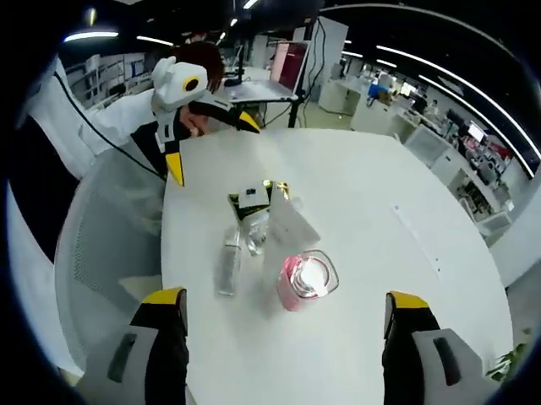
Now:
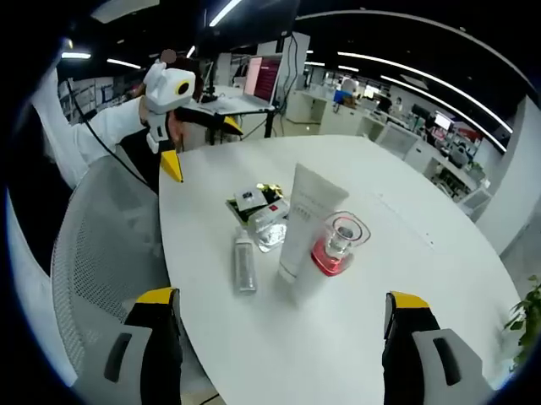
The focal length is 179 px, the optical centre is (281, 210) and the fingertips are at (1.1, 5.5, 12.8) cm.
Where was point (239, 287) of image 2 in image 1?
[219, 289]
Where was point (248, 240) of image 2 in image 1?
[238, 243]
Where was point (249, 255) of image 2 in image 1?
[235, 259]
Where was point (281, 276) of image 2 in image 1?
[262, 284]
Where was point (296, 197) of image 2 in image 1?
[273, 222]
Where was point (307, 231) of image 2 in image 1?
[280, 256]
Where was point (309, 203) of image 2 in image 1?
[283, 231]
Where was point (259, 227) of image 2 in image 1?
[253, 230]
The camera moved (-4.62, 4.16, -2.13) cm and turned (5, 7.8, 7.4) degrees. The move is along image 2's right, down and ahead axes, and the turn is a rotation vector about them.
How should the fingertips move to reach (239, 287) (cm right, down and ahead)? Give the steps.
Match in image 1: (219, 289)
Lens distortion: too large to triangulate
Depth by eye ≈ 23.4 cm
Right of the camera ≈ -6.0 cm
Down from the camera ≈ 11.0 cm
Offset = (right, down, depth) − fingertips = (-6.0, 11.0, 23.4) − (1.1, 5.5, 12.8) = (-7.1, 5.5, 10.6) cm
Between the fingers? no
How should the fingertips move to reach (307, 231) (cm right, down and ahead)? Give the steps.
Match in image 1: (280, 256)
Lens distortion: small
With the camera's turn undone = (280, 256) rotated by (-5, -7.8, -7.4) degrees = (262, 275)
Parallax in x = 262 − 307 = -45 px
Pixels from centre = 262 − 281 = -19 px
Depth = (focal length × move right − pixels from centre × move ahead) ÷ parallax = (179 × (-4.62) − (-19) × (-2.13)) ÷ (-45) = (-826.98 − 40.47) ÷ (-45) = -867.45 ÷ (-45) = 19.3 cm
Right of the camera = (x − centre x) × depth ÷ focal length = (307 − 281) × 19.3 ÷ 179 = 2.8 cm
Down from the camera = (y − centre y) × depth ÷ focal length = (231 − 210) × 19.3 ÷ 179 = 2.3 cm
Offset = (right, down, depth) − fingertips = (2.8, 2.3, 19.3) − (1.1, 5.5, 12.8) = (1.7, -3.2, 6.5) cm
Between the fingers? no
